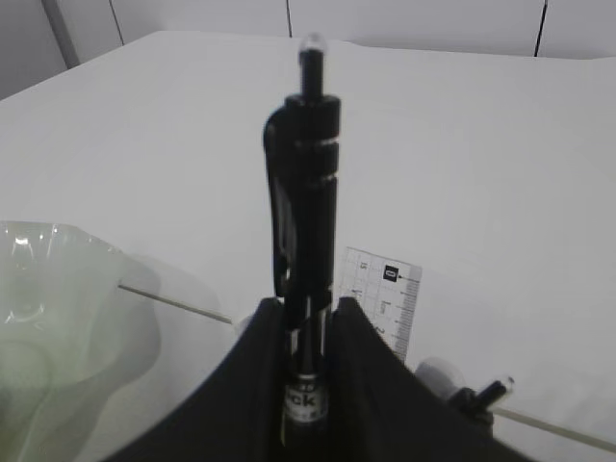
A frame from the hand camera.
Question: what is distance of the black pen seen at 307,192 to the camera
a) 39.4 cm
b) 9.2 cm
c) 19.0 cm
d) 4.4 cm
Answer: b

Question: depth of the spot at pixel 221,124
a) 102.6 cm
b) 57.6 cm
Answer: b

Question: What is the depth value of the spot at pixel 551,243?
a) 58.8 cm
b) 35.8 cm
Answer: b

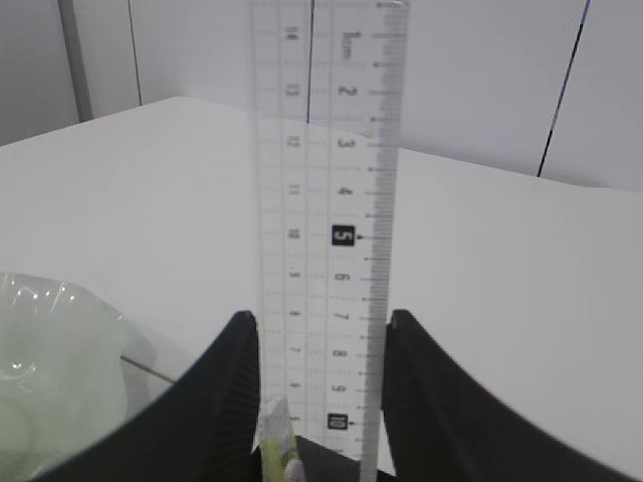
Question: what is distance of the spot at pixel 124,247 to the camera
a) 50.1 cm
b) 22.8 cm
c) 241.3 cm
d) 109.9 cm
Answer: a

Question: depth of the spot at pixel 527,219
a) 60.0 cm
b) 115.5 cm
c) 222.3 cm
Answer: a

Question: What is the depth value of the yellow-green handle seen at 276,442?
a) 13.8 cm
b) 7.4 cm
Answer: a

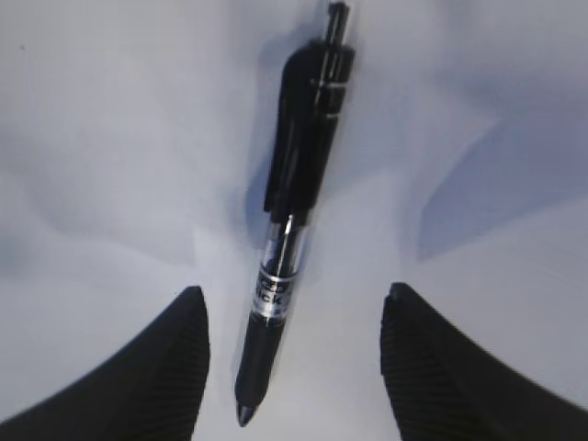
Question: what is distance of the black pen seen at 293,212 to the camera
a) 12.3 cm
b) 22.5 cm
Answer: a

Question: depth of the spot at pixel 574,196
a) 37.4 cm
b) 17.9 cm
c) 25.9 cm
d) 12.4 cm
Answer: d

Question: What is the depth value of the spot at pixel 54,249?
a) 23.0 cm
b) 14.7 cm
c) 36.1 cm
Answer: b

